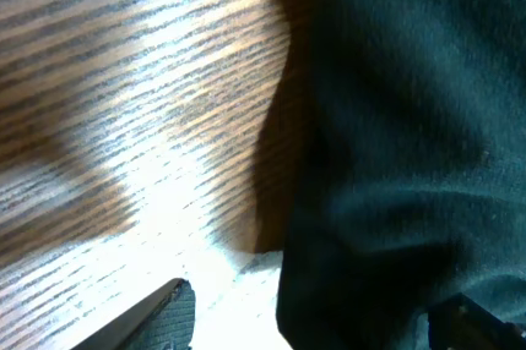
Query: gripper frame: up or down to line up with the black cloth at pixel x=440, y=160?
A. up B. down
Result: A. up
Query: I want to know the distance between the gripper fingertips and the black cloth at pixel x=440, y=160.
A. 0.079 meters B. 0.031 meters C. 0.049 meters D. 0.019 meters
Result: C. 0.049 meters
